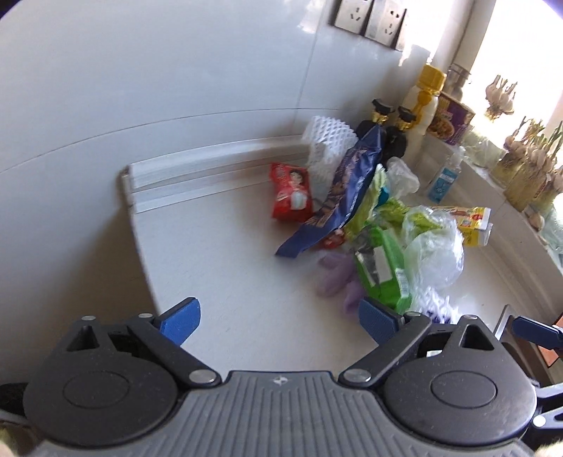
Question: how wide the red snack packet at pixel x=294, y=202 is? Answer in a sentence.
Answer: It's about 0.046 m across.

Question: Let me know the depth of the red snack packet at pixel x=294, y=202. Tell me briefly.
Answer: Roughly 0.323 m.

